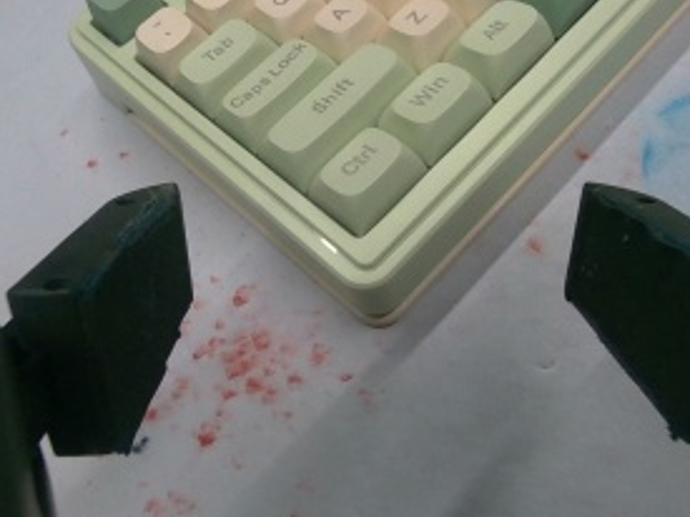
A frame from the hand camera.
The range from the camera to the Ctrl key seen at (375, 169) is 11.8cm.
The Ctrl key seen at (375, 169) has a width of 2.2cm.
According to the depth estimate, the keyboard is 12.8cm from the camera.
